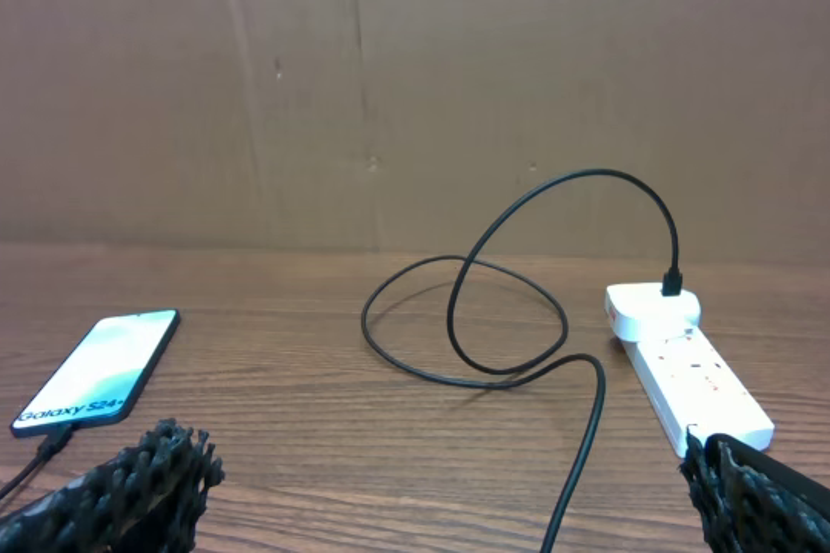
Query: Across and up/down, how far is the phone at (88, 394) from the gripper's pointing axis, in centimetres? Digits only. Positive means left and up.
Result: 28.9, -17.3
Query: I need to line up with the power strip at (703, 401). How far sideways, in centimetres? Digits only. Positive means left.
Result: -16.5
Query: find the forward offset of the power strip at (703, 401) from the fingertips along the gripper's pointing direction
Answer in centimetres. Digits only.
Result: 20.1
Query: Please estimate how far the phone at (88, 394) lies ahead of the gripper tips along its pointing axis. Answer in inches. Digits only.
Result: 9.3
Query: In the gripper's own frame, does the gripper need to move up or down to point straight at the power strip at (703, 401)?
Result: down
